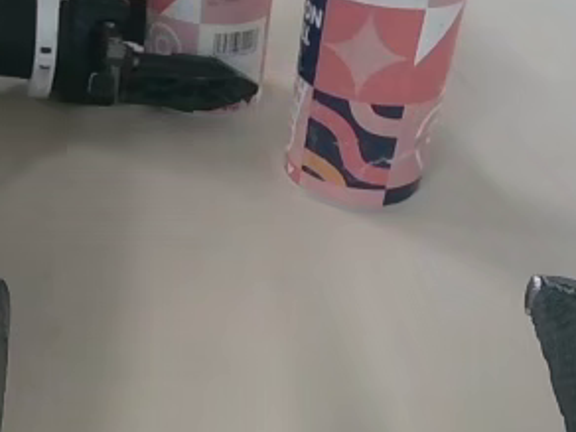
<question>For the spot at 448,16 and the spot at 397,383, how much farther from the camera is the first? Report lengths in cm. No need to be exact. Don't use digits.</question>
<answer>five centimetres</answer>
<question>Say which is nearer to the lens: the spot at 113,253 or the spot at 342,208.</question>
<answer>the spot at 113,253</answer>
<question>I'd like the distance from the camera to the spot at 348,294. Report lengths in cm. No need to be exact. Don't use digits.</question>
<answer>thirty centimetres</answer>
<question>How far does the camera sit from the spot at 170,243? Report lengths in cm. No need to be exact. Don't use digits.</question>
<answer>thirty-two centimetres</answer>
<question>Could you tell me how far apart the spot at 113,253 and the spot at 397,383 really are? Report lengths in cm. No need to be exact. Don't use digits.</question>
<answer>twelve centimetres</answer>
